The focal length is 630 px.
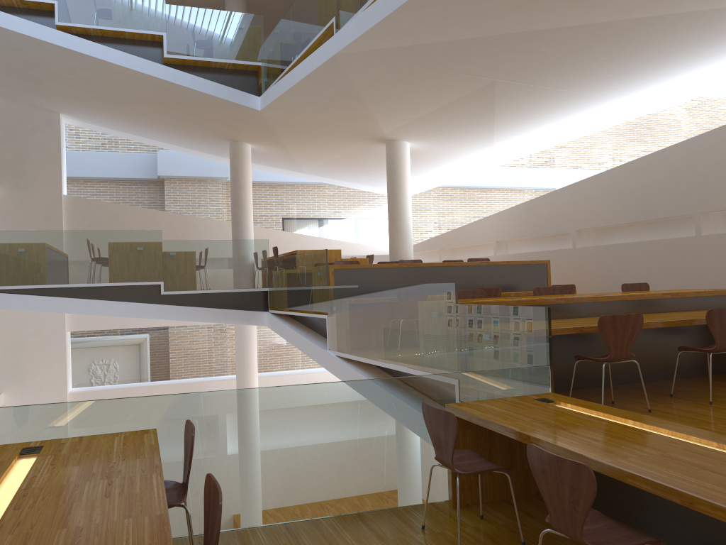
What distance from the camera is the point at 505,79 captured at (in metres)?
7.65

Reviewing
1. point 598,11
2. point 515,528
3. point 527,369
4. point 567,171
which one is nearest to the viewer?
point 515,528

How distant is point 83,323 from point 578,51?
10886 millimetres

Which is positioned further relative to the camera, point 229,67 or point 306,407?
point 229,67

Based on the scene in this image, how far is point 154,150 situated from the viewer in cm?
1390

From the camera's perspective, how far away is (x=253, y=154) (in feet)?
44.3

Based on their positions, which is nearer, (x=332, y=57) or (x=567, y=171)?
(x=332, y=57)

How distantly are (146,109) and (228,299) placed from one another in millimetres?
4013

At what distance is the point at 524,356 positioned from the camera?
13.9 feet

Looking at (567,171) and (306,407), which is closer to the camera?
(306,407)

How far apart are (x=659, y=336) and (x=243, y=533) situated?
13.4 feet

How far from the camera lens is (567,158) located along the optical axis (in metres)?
9.63

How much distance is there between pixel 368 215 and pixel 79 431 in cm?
1260

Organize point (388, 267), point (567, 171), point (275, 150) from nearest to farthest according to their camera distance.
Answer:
1. point (388, 267)
2. point (567, 171)
3. point (275, 150)

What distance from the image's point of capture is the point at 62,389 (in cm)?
1282

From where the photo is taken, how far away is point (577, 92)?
800cm

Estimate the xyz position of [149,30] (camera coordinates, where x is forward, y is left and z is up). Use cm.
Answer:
(945, 321, 363)

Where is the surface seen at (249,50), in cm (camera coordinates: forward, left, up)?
(995, 179, 351)

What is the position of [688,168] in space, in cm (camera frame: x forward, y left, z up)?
(739, -383, 122)

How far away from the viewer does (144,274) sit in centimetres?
931

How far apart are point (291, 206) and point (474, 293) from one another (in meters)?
9.18

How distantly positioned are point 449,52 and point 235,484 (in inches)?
204

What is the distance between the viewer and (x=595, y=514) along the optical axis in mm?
2510
